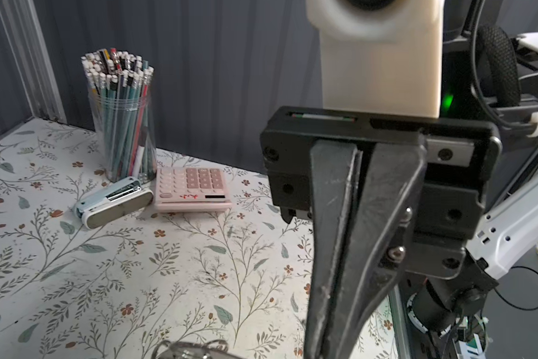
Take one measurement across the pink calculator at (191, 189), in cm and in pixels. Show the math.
Physical span ≈ 12.0 cm
Edges: (155, 189), (227, 189)
Apparent span = 227 − 155 = 72 px
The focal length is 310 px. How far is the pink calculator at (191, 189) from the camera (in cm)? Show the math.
Depth = focal length × physical span ÷ apparent span = 310 × 12.0 ÷ 72 = 51.7 cm
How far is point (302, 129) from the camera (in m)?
0.134
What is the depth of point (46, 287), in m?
0.393
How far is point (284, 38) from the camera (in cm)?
54.6
